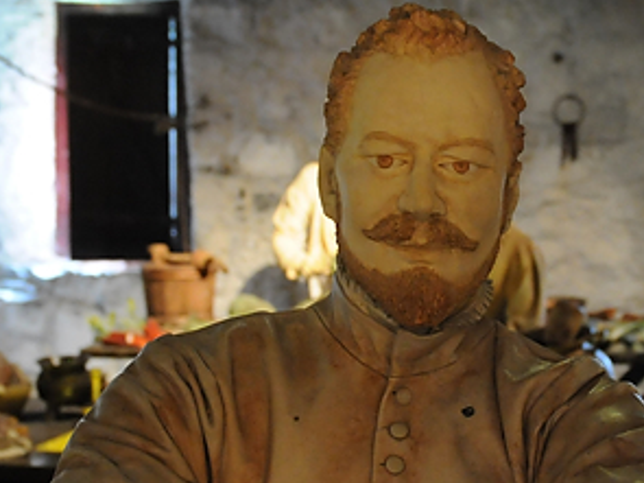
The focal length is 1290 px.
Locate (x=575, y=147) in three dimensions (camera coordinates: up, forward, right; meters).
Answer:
(0.49, 6.74, 1.33)

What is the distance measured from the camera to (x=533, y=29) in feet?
22.3

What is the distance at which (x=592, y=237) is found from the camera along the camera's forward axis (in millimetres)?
6738

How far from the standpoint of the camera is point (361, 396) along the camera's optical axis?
1553 millimetres

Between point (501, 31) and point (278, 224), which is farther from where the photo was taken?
point (501, 31)

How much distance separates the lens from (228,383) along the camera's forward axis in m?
1.55

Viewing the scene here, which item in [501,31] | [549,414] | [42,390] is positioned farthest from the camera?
[501,31]

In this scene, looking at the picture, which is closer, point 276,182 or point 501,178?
point 501,178

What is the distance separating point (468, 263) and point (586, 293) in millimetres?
5365

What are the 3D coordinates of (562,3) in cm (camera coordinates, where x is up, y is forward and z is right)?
(125, 674, 126)

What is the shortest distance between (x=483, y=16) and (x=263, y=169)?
144cm

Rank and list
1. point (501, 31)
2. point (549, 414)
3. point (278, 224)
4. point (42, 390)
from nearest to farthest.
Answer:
point (549, 414), point (42, 390), point (278, 224), point (501, 31)

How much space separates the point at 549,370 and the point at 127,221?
20.0ft

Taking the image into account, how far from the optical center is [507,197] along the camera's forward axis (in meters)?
1.65

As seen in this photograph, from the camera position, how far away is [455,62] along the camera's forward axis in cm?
155

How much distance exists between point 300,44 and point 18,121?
1747 millimetres

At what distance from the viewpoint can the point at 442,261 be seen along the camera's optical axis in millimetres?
1529

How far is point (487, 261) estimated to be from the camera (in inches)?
62.1

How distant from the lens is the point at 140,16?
7.44 meters

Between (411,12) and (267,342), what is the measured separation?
44cm

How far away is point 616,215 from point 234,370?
214 inches

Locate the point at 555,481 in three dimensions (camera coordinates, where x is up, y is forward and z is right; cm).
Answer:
(-27, 144, 26)

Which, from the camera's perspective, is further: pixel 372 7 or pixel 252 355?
pixel 372 7
